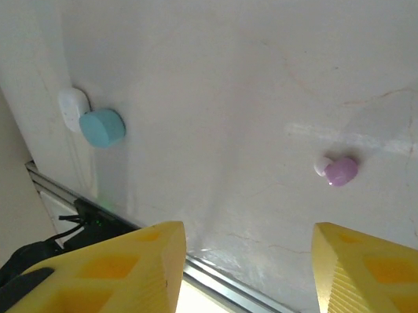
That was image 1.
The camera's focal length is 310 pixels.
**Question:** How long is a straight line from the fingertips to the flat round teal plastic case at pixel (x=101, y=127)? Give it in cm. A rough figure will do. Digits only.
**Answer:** 28

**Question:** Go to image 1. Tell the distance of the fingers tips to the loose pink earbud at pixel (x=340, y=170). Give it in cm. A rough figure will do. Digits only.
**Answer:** 11

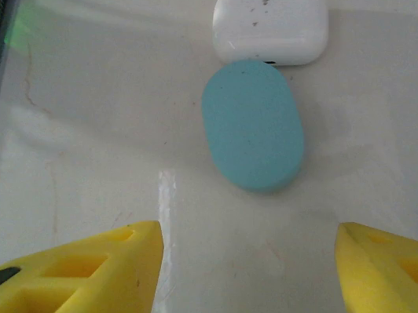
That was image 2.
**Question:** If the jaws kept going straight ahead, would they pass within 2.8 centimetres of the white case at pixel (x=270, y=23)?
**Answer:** No.

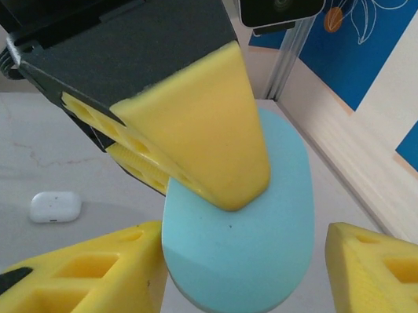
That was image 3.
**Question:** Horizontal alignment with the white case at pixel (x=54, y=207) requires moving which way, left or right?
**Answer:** left

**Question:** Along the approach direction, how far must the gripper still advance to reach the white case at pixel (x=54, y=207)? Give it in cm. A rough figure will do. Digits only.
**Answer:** 24

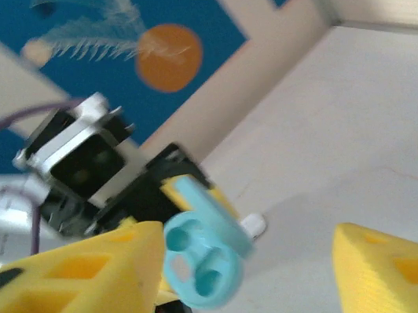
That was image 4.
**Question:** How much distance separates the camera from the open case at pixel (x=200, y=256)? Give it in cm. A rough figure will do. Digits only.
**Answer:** 18

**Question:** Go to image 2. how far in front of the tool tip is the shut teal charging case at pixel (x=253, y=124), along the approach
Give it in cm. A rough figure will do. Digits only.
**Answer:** 5

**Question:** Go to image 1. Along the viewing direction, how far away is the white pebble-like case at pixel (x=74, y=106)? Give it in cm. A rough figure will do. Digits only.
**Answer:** 36

